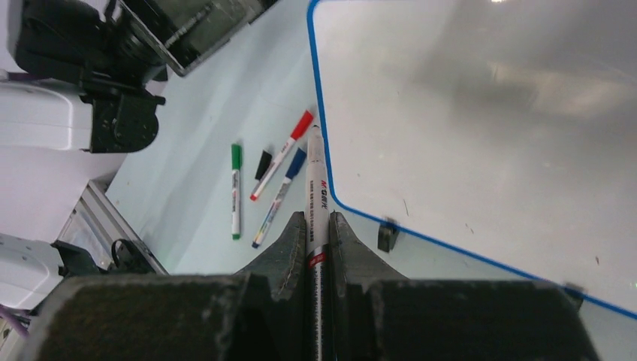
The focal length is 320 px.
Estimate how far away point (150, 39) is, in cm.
23.6
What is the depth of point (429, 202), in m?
0.28
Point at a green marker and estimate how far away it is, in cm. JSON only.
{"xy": [237, 159], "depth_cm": 47.2}
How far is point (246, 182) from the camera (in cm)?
46.0
